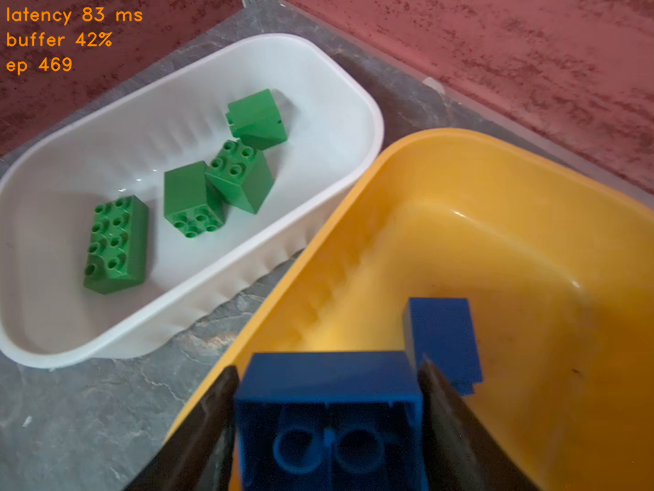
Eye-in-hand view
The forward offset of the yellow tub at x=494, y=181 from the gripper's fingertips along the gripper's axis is 12 centimeters.
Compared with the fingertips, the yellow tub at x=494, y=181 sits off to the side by 11 centimeters to the right.
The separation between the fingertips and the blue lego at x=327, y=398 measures 2 centimeters.
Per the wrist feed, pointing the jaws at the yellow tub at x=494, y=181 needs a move up.
